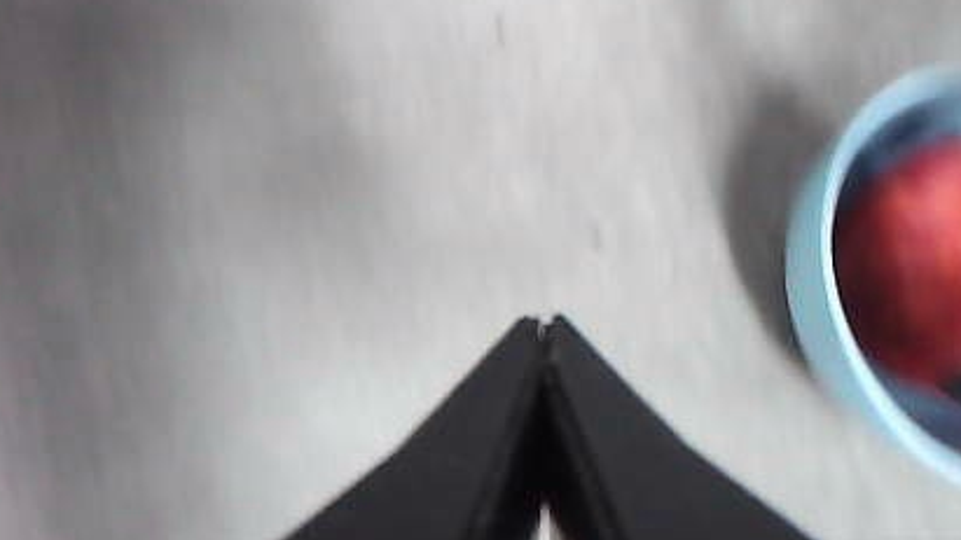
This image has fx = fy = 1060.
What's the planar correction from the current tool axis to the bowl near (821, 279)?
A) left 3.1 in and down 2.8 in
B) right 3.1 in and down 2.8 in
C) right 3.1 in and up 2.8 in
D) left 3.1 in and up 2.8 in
B)

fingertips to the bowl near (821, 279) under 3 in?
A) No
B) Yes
A)

